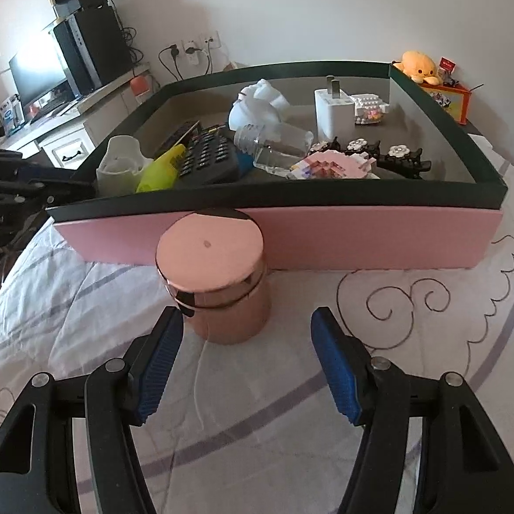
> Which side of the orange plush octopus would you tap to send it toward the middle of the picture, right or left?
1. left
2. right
2
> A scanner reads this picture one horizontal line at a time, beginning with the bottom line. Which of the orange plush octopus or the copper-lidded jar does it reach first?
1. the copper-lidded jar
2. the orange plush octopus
1
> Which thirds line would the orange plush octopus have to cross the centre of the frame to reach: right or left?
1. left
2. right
1
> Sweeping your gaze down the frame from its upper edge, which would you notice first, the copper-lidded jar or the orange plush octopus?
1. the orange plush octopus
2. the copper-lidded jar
1
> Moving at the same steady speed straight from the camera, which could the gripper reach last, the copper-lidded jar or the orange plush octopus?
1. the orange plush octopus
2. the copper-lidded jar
1
